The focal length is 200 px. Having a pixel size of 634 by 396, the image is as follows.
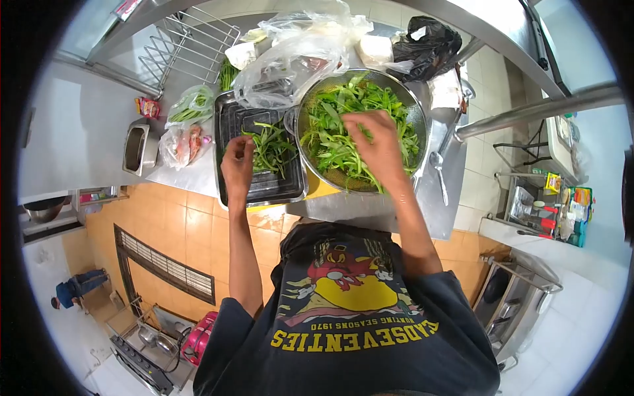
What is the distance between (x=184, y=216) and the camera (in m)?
1.434

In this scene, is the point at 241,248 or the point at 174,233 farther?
the point at 174,233

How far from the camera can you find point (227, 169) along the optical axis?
36.8 centimetres

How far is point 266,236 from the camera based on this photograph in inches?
55.83

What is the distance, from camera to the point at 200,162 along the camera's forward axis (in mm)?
542

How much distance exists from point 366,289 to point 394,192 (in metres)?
0.164

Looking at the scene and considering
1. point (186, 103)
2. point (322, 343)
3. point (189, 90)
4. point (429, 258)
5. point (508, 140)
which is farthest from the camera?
point (508, 140)

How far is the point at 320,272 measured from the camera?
349 millimetres

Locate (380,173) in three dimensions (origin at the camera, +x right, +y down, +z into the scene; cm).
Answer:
(8.1, -3.7, 31.0)

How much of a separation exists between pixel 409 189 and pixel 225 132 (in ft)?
1.629

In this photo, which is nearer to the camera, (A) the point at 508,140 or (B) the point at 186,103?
(B) the point at 186,103

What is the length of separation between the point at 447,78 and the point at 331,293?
630mm

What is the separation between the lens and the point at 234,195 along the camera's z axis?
1.195 feet

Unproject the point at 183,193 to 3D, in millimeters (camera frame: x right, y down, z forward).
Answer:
(-1256, -32, 1433)

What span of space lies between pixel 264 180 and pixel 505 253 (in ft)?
7.254

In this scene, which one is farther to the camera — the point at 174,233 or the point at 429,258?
the point at 174,233

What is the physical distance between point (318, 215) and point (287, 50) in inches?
16.89

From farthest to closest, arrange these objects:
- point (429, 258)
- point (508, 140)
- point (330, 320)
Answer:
point (508, 140) → point (429, 258) → point (330, 320)

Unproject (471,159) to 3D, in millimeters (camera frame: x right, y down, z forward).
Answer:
(1226, -324, 1417)

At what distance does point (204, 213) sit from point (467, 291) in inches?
99.82

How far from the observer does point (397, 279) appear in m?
0.346

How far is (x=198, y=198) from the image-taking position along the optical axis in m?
1.498

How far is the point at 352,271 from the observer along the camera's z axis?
0.355 meters
